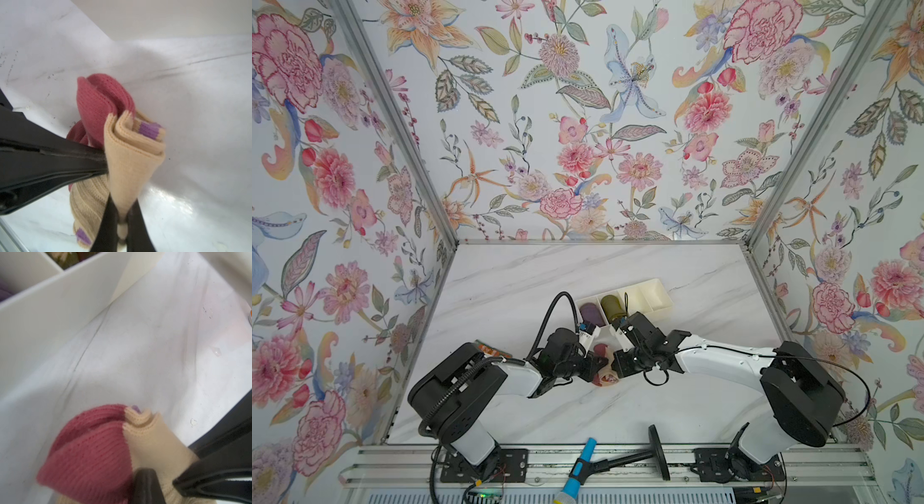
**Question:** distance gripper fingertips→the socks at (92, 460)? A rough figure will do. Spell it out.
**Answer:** forty-one millimetres

